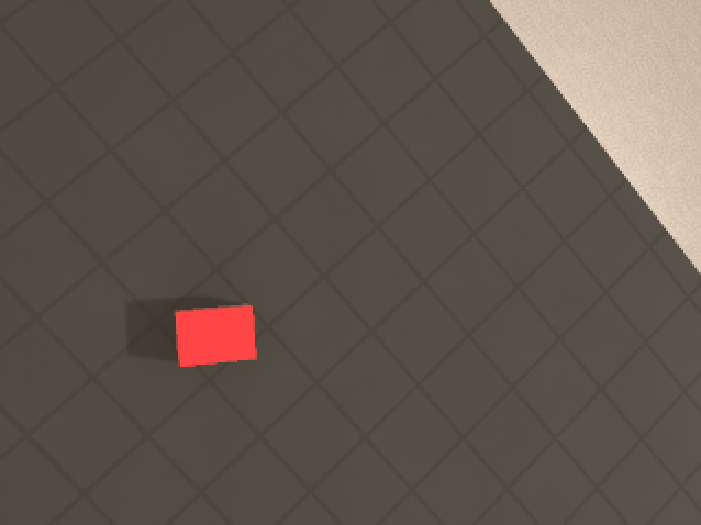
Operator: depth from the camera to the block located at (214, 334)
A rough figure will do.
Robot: About 36 centimeters
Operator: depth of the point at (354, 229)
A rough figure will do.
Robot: About 39 centimeters
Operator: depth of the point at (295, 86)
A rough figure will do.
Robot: About 38 centimeters
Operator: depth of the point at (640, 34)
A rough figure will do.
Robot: About 147 centimeters
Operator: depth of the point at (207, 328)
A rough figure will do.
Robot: About 35 centimeters
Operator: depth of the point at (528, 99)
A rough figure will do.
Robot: About 41 centimeters
